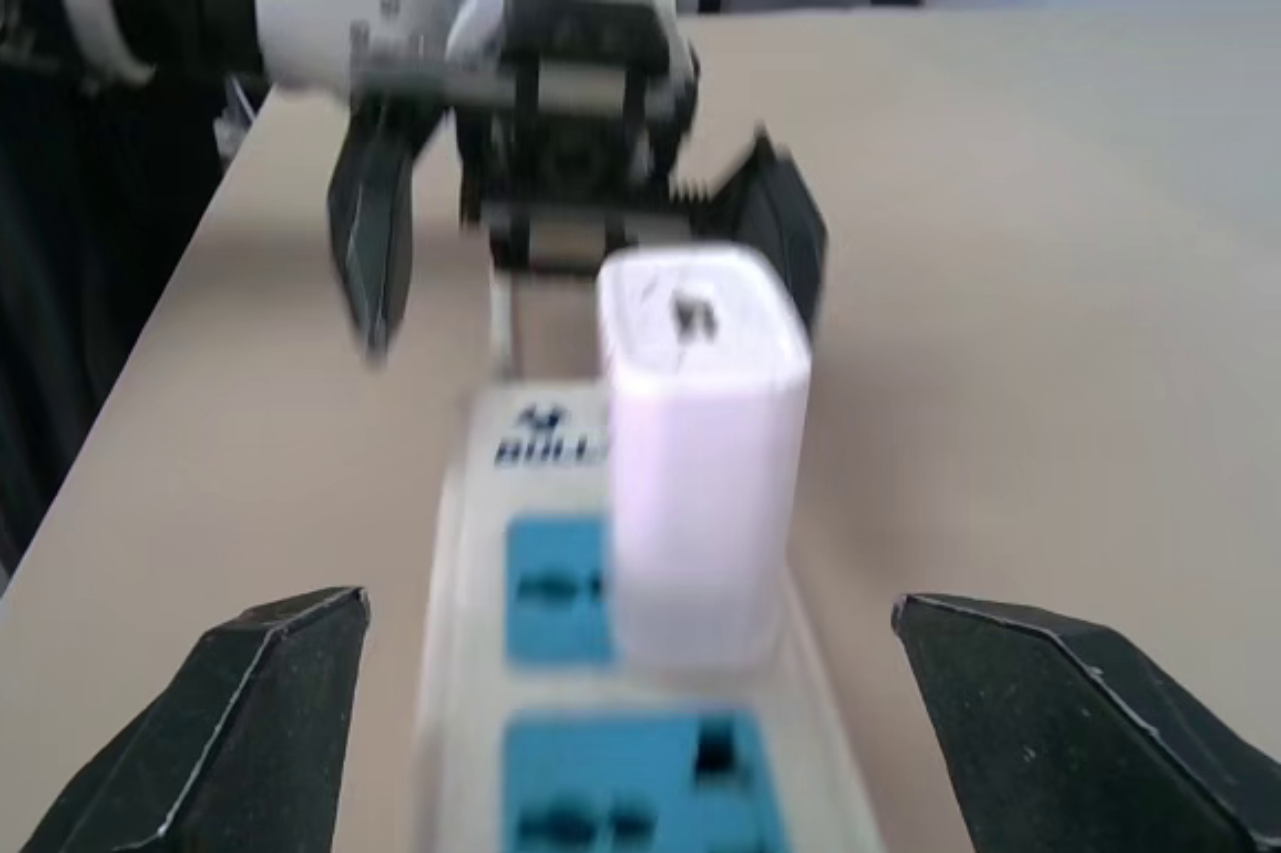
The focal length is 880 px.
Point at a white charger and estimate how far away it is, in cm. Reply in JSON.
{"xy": [708, 360], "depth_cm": 10.5}
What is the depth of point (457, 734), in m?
0.118
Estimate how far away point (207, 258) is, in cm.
32.8
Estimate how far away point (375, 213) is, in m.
0.175
